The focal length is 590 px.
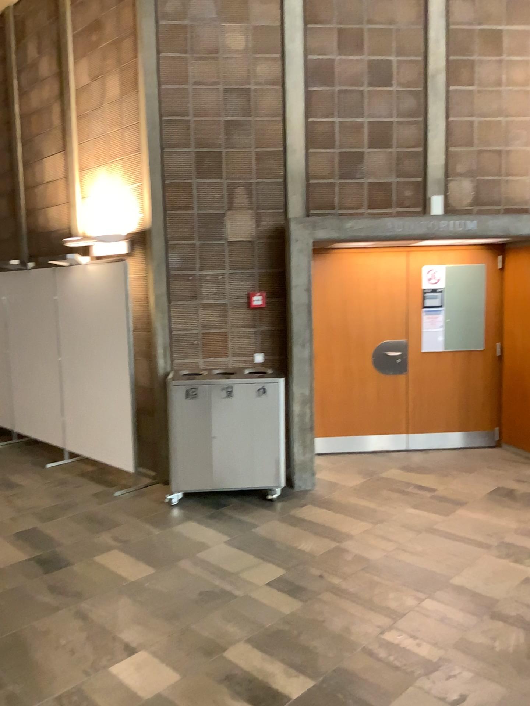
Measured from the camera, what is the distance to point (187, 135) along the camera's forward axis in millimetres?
4895

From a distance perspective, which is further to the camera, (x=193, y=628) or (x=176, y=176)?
(x=176, y=176)

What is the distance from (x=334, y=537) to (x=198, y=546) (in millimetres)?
897

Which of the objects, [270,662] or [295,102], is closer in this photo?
[270,662]

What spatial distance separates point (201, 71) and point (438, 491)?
3.95m

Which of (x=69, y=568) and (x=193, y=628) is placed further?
(x=69, y=568)

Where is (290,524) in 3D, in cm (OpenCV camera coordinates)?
(18, 127, 414)

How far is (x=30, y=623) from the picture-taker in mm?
2957

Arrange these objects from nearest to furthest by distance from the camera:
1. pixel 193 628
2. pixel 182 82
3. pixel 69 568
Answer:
pixel 193 628 < pixel 69 568 < pixel 182 82

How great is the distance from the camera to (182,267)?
498 centimetres

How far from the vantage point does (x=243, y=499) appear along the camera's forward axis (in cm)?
466

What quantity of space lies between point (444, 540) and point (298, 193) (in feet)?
9.46

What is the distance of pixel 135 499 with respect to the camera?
4672 millimetres

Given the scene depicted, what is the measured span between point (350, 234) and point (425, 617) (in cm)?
299

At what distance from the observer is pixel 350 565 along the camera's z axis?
11.5 ft

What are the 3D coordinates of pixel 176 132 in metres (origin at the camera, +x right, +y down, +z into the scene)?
(-0.73, -1.78, 4.89)

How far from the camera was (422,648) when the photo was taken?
2.69m

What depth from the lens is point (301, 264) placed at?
473 cm

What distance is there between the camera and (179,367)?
195 inches

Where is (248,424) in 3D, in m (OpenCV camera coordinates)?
(-0.12, 0.62, 4.58)

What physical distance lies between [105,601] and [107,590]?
115 millimetres

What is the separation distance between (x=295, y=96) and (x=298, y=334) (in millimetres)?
1986

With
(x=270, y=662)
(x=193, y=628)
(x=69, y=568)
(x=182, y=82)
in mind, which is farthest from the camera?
(x=182, y=82)
